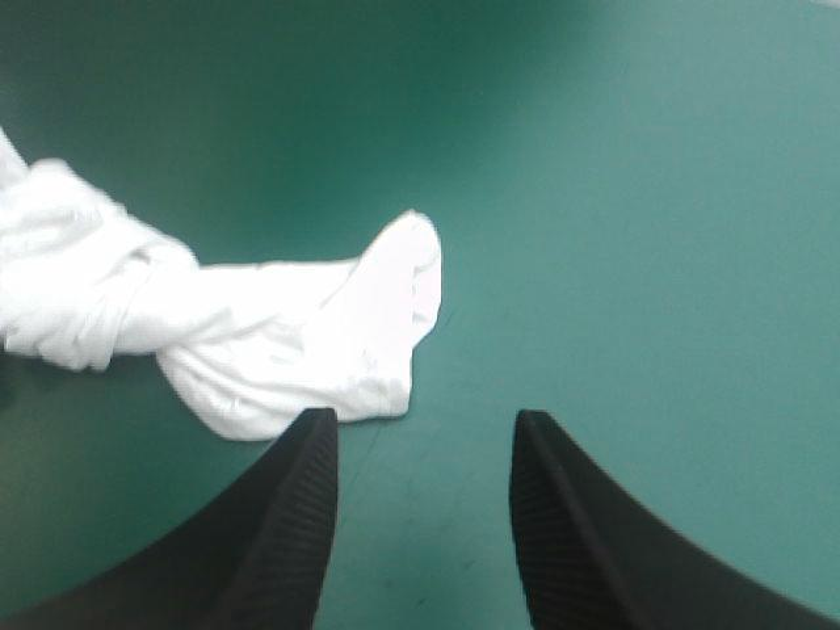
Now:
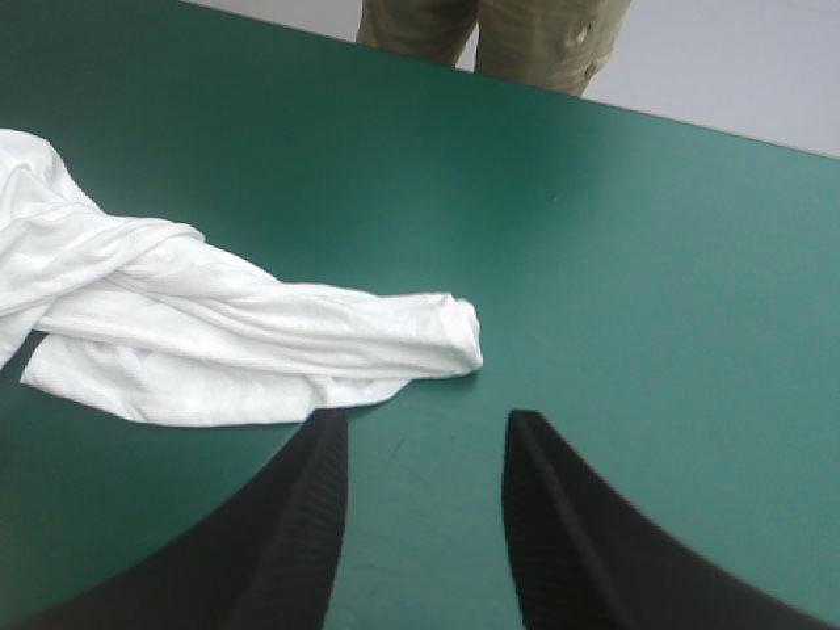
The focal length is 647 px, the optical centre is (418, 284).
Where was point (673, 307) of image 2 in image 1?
[758, 185]
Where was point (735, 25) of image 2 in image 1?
out of view
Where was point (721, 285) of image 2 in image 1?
[814, 162]
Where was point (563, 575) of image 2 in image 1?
on the gripper
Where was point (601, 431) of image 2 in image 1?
[669, 315]
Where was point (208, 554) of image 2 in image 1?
on the gripper
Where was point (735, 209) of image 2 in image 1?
[836, 77]
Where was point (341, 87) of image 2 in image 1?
out of view
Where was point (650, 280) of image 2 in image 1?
[733, 154]
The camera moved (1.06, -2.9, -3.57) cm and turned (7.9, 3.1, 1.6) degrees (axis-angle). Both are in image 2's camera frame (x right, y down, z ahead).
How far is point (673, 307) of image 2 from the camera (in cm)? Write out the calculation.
In image 1: (758, 185)
Lens distortion: small
Corrected for the turn = (758, 185) rotated by (-7.9, -3.1, -1.6) degrees = (709, 268)
Disparity in y = 268 - 307 = -39 px
Pixels from centre = 268 - 284 = -16 px
Depth = (focal length * move down - pixels from centre * move ahead) / disparity = (647 * (-2.9) - (-16) * (-3.57)) / (-39) = (-1876.3 - 57.12) / (-39) = -1933.42 / (-39) = 49.6 cm
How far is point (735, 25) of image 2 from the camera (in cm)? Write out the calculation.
In image 1: out of view, so can't triangulate
Depth by eye ≈ 183.7 cm
